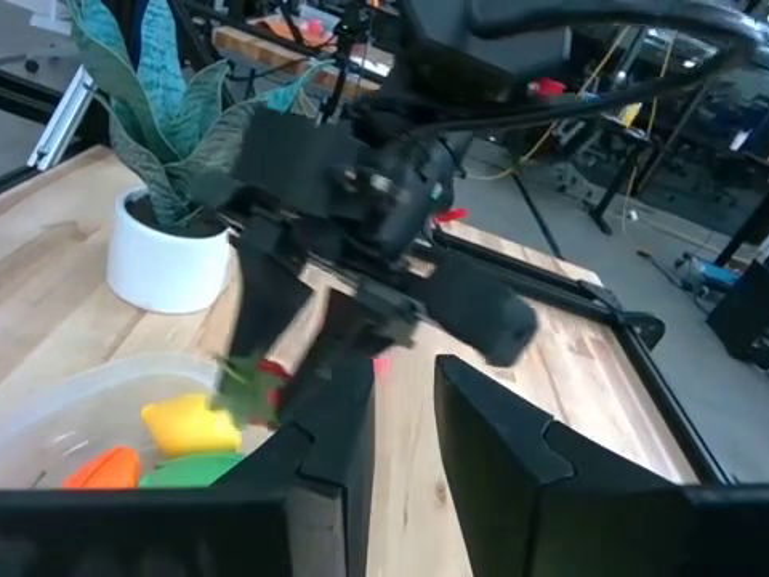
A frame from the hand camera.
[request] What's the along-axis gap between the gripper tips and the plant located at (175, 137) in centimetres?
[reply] 29.6 centimeters
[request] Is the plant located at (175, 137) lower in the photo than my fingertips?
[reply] No
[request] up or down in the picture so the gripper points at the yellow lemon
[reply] Down
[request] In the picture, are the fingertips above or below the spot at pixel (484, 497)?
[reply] Above
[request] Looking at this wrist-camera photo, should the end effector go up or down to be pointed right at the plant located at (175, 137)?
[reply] Up
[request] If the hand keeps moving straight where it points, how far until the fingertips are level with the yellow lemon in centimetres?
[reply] 16.0 centimeters
